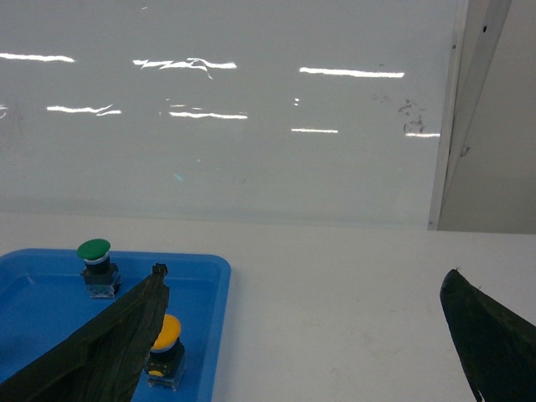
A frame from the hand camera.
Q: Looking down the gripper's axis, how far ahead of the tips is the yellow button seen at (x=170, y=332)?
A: 14.0cm
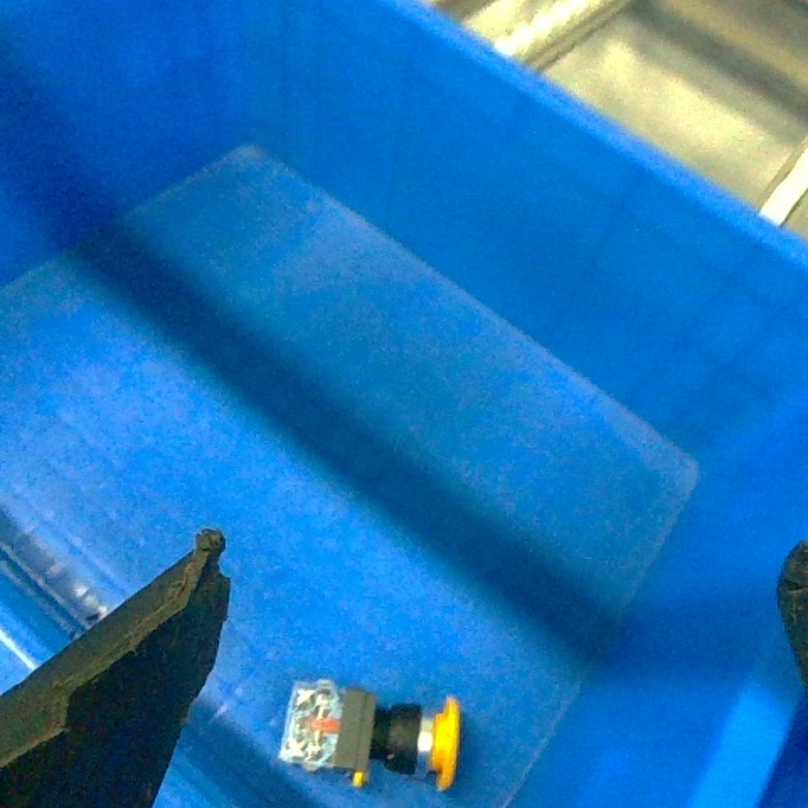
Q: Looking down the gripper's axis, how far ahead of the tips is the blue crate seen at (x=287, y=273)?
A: 35.4cm
